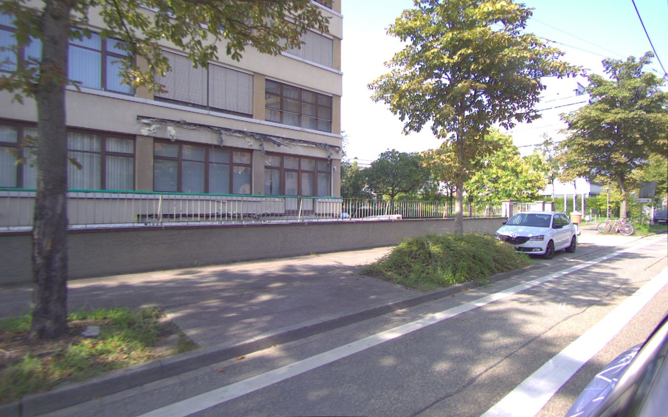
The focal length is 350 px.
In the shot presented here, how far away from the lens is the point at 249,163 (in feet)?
63.5

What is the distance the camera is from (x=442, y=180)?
888 cm

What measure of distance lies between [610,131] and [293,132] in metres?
19.0

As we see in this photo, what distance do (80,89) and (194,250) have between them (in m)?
5.39

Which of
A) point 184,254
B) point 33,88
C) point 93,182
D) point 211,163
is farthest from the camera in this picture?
point 211,163

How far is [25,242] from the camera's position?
21.0 feet

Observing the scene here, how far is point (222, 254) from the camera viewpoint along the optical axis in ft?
28.9

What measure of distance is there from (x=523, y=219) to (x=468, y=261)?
7007 millimetres

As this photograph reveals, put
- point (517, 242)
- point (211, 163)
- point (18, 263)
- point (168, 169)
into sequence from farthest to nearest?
point (211, 163), point (168, 169), point (517, 242), point (18, 263)

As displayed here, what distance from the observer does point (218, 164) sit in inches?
731

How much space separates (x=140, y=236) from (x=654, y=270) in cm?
1186

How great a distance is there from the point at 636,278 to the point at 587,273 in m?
0.88

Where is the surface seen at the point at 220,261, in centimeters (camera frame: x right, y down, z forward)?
(-277, 138, 877)

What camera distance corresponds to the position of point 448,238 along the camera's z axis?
8.09 m

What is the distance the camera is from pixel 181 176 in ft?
56.7

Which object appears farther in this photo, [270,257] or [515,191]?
[515,191]

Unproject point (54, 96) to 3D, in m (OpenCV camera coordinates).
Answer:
(-2.82, -1.07, 3.55)

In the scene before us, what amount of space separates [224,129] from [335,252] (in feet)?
35.2

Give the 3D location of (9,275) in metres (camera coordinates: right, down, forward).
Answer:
(-5.79, 1.24, 6.26)

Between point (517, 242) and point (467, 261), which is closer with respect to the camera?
point (467, 261)

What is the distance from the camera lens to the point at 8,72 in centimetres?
321

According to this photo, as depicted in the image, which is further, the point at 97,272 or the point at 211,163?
the point at 211,163

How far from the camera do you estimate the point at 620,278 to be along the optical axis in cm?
734
